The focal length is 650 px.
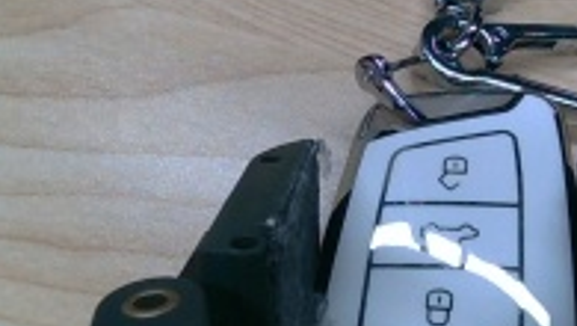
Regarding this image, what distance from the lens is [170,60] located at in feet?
0.45

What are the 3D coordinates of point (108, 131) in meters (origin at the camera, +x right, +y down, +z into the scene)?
(-0.033, -0.006, 0.129)

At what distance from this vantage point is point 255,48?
13.5 cm

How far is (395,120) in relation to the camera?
0.10 meters

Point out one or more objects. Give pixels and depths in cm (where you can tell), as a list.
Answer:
- shiny key fob [442, 321]: 7.8 cm
- carabiner [531, 66]

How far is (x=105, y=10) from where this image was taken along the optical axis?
145 millimetres

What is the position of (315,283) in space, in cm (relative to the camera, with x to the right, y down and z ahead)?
(0.4, 1.6, 8.8)

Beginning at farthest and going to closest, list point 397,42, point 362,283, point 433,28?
point 397,42 > point 433,28 > point 362,283

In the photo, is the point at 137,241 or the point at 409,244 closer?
the point at 409,244

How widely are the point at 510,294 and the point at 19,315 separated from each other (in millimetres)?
80

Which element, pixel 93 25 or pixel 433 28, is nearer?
pixel 433 28

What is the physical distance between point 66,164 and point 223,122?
2.9cm

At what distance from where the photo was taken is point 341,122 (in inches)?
4.76

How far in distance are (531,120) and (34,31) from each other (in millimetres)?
105

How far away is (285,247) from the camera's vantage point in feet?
0.25

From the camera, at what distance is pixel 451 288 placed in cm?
8.0

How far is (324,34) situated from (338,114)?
0.02 metres

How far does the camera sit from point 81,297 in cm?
11.3
